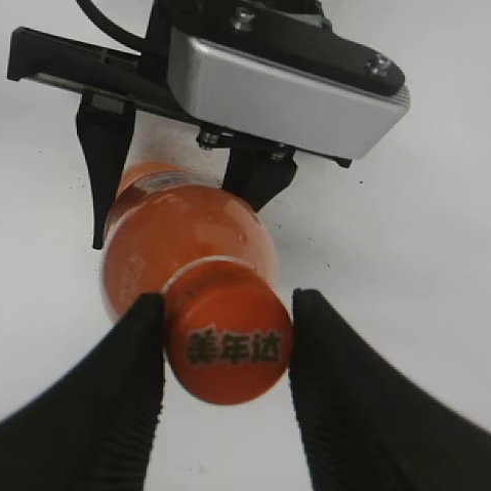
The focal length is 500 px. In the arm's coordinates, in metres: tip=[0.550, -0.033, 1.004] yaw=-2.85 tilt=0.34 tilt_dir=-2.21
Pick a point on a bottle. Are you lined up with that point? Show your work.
Bottle: pixel (183, 240)
Spot straight below the gripper: (230, 332)
Error right in the image ≈ -0.005 m
Error up in the image ≈ 0.017 m
Image right, in the arm's axes = (cos(yaw), sin(yaw)) = (cos(-2.85), sin(-2.85)) = (-0.958, -0.287)
Image up, in the arm's axes = (-sin(yaw), cos(yaw)) = (0.287, -0.958)
Move = error right × image right + error up × image up = -0.005 × (-0.958, -0.287) + 0.017 × (0.287, -0.958) = (0.010, -0.015) m
New position = tip + move = (0.550, -0.033) + (0.010, -0.015) = (0.560, -0.048) m
Distance to move = √(0.010² + (-0.015)²) = 0.018 m
Lined up (within 0.02 m)? 0.018 < 0.02, so yes
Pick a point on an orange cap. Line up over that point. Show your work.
Orange cap: pixel (229, 325)
Spot straight below the gripper: (230, 332)
Error right in the image ≈ -0.003 m
Error up in the image ≈ 0.006 m
Image right, in the arm's axes = (cos(yaw), sin(yaw)) = (cos(-2.85), sin(-2.85)) = (-0.958, -0.287)
Image up, in the arm's axes = (-sin(yaw), cos(yaw)) = (0.287, -0.958)
Move = error right × image right + error up × image up = -0.003 × (-0.958, -0.287) + 0.006 × (0.287, -0.958) = (0.005, -0.005) m
New position = tip + move = (0.550, -0.033) + (0.005, -0.005) = (0.555, -0.038) m
Distance to move = √(0.005² + (-0.005)²) = 0.007 m
Already lined up (within 0.02 m)? 0.007 < 0.02, so yes
